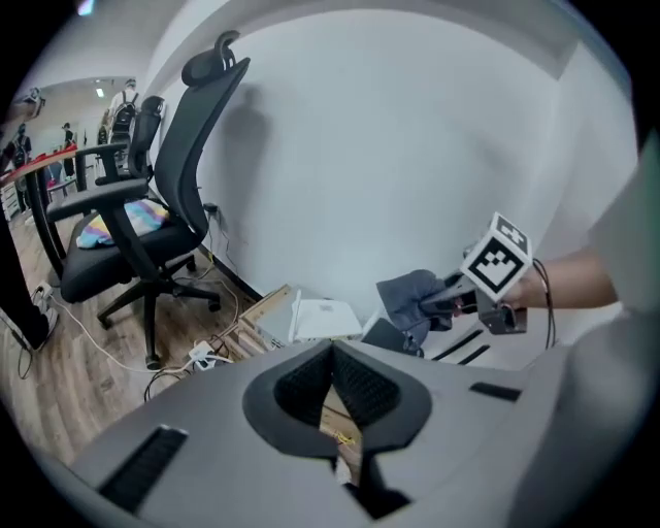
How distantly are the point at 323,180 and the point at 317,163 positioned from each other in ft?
0.189

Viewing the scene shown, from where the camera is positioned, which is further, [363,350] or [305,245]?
[305,245]

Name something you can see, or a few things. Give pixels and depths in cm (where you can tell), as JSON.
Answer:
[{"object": "office chair", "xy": [178, 241]}, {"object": "cloth", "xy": [409, 300], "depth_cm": 26.5}]

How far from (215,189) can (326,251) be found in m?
0.697

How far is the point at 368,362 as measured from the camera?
2.87 inches

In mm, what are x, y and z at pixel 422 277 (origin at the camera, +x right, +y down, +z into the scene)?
(170, 27, 261)

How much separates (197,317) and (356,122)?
39.95 inches

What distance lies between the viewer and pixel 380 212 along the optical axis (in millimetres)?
400

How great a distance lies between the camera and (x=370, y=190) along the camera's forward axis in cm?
38.7

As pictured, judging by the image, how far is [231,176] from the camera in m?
0.580

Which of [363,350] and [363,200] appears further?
[363,200]

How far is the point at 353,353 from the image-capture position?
0.084 metres

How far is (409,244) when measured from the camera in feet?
1.296

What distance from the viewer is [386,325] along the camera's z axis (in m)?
0.431

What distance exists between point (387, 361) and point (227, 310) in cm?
88.5

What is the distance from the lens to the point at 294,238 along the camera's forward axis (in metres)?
0.551

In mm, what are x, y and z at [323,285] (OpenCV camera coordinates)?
(-24, 82, 570)
